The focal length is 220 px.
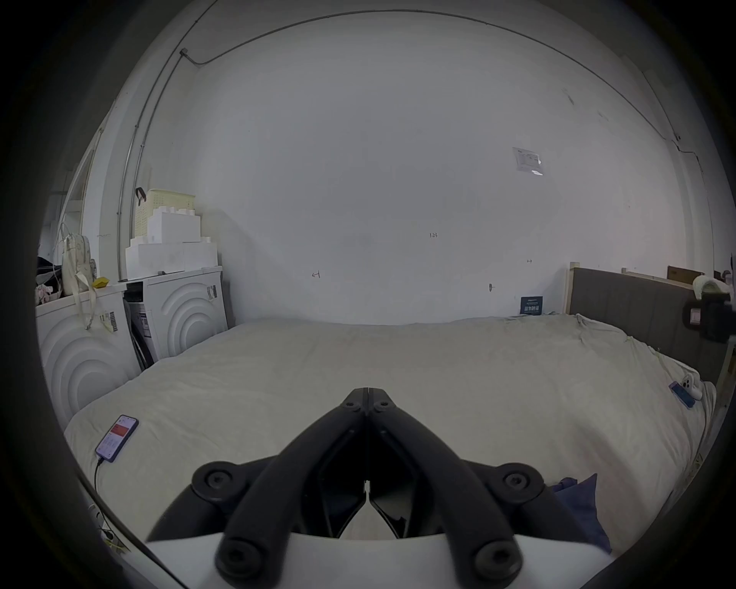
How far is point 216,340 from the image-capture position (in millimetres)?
821

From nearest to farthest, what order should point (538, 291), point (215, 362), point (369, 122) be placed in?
point (215, 362) → point (369, 122) → point (538, 291)

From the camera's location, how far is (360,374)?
62.7 cm

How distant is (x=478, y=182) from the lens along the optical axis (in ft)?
3.331

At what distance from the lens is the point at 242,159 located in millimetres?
1101

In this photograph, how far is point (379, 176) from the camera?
3.493 ft

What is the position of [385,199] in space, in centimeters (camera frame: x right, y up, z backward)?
(9.1, 51.0, -108.6)

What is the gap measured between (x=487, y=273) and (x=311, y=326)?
1.003 meters

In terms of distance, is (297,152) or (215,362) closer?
(215,362)

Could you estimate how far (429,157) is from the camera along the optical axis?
1.017 metres

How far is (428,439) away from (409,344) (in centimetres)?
80.9

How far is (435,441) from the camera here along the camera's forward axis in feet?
0.209

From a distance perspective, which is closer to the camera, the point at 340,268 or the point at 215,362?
the point at 215,362

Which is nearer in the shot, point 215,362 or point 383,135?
point 215,362

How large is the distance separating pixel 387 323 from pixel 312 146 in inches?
44.42

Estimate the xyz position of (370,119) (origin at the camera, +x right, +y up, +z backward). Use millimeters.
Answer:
(12, 1024, -998)

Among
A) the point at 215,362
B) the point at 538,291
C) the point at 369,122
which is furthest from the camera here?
the point at 538,291

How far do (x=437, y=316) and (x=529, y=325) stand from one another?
19.99 inches

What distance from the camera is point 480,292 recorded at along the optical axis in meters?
1.126

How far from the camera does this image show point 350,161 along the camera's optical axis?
1060mm

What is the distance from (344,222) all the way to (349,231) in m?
0.053

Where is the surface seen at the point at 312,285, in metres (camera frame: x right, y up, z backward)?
(-0.318, 0.055, -1.205)

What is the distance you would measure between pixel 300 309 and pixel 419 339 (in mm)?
714
